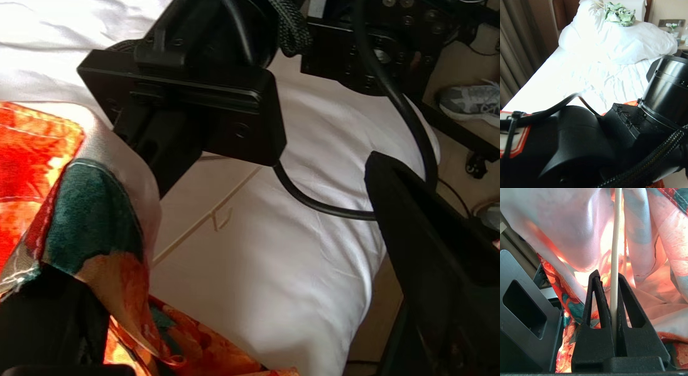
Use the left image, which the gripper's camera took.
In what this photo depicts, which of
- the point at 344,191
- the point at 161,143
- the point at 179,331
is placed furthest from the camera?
the point at 344,191

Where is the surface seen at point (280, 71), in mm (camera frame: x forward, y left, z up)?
(488, -35, 137)

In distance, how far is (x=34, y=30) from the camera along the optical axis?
1.417ft

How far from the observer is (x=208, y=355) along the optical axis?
338 mm

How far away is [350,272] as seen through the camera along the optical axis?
0.427 meters

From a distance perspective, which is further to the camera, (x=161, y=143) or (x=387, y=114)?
(x=387, y=114)

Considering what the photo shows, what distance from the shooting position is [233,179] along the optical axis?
16.81 inches

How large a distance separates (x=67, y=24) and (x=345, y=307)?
1.398 feet

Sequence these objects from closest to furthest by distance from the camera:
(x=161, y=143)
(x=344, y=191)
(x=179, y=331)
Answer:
(x=161, y=143) < (x=179, y=331) < (x=344, y=191)

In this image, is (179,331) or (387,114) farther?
(387,114)

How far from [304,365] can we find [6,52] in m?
0.440

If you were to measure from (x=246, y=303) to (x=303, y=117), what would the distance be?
0.714 ft

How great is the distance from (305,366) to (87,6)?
0.449 metres

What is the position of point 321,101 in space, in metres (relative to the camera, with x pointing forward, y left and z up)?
(0.489, -0.082, 0.101)

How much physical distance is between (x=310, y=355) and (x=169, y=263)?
15.4cm

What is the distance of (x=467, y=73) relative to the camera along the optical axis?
1.466m

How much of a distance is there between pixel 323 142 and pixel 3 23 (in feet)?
1.242

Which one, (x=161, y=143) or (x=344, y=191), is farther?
(x=344, y=191)

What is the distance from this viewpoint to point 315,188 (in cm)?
44.4

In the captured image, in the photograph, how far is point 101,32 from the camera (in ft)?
1.483

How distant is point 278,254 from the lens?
405 millimetres

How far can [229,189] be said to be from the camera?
42.2cm

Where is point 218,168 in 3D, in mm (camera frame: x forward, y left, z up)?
(429, 33, 19)
